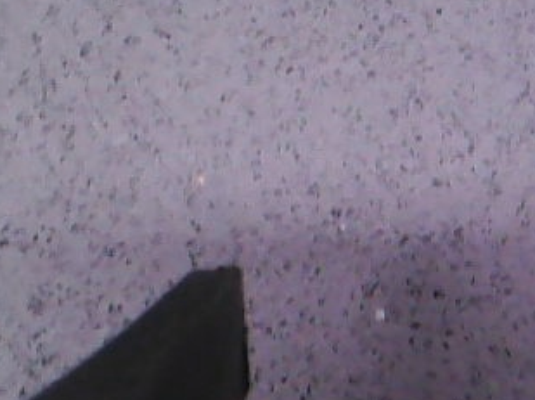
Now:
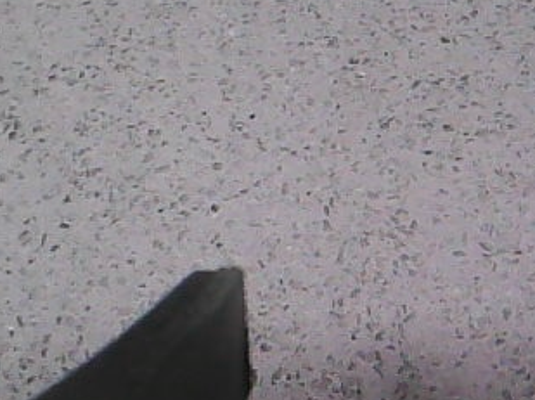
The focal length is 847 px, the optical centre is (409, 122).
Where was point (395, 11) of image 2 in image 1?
[383, 148]
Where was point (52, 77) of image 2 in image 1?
[4, 242]
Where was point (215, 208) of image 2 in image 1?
out of view
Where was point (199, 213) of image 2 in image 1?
out of view
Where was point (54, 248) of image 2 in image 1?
out of view
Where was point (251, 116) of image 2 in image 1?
hidden
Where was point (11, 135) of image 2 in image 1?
out of view
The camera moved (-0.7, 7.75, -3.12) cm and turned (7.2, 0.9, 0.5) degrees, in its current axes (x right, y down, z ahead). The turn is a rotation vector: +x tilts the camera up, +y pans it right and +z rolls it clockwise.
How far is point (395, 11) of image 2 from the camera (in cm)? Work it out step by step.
Match in image 1: (383, 148)
Lens distortion: small
Corrected for the turn = (383, 148) rotated by (-7.2, -0.9, -0.5) degrees = (370, 256)
Shift in y = 256 - 11 = 245 px
Pixels from centre = 256 - 122 = 134 px
Depth = (focal length * move down - pixels from centre * move ahead) / shift = (847 * 7.75 - 134 * (-3.12)) / 245 = (6564.25 - (-418.08)) / 245 = 6982.33 / 245 = 28.5 cm
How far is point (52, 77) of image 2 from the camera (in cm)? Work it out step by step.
Match in image 1: (4, 242)
Lens distortion: small
Corrected for the turn = (4, 242) rotated by (-7.2, -0.9, -0.5) degrees = (-22, 358)
Shift in y = 358 - 77 = 281 px
Pixels from centre = 358 - 122 = 236 px
Depth = (focal length * move down - pixels from centre * move ahead) / shift = (847 * 7.75 - 236 * (-3.12)) / 281 = (6564.25 - (-736.32)) / 281 = 7300.57 / 281 = 26.0 cm
